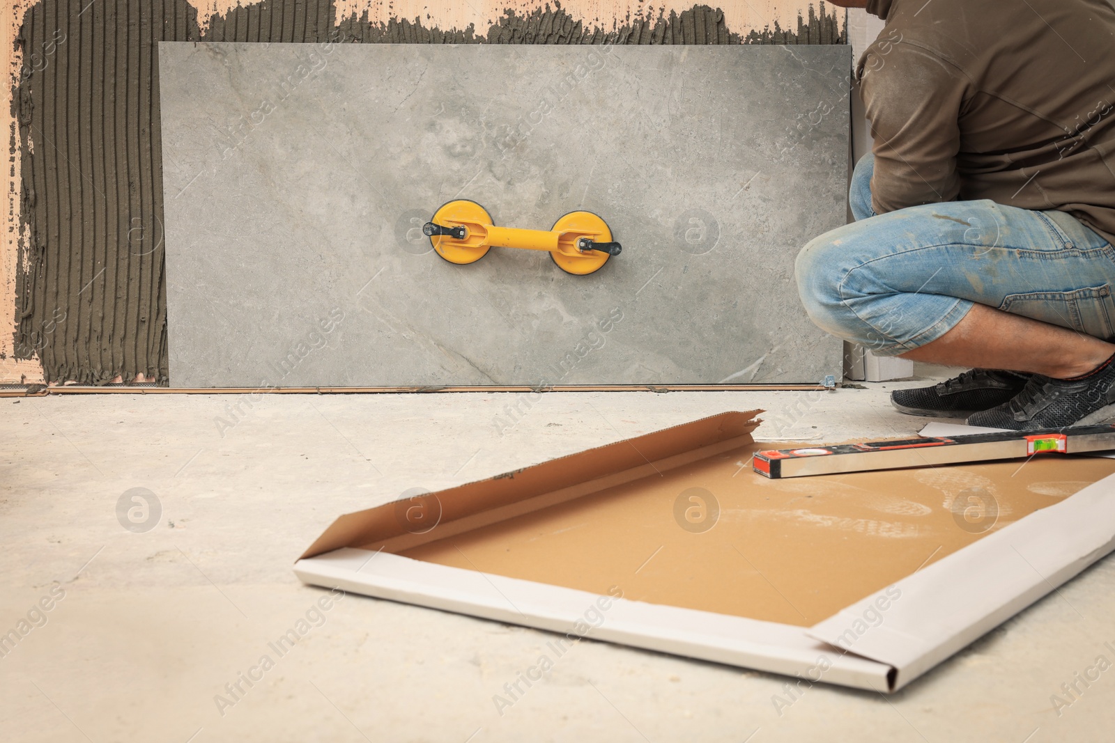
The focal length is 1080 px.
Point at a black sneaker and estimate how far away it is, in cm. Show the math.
Pixel: (962, 393)
Edges: (892, 404), (1028, 379)
Size in pixels = sqrt((1028 - 892)^2 + (404 - 379)^2) = 138 px
Actual size ≈ 21.4 cm
Depth = focal length * actual size / size in pixels = 1080 * 21.4 / 138 = 167.5 cm
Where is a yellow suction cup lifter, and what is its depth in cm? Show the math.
Pixel: (481, 235)
Edges: (423, 228), (619, 246)
Size in pixels = sqrt((619 - 423)^2 + (246 - 228)^2) = 197 px
Actual size ≈ 35.8 cm
Depth = focal length * actual size / size in pixels = 1080 * 35.8 / 197 = 196.3 cm
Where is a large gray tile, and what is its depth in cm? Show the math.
Pixel: (527, 154)
Edges: (165, 226), (840, 204)
Size in pixels = sqrt((840 - 165)^2 + (226 - 204)^2) = 675 px
Actual size ≈ 123.4 cm
Depth = focal length * actual size / size in pixels = 1080 * 123.4 / 675 = 197.4 cm
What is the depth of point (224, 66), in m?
1.944
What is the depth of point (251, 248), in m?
1.961
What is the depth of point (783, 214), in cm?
199.5
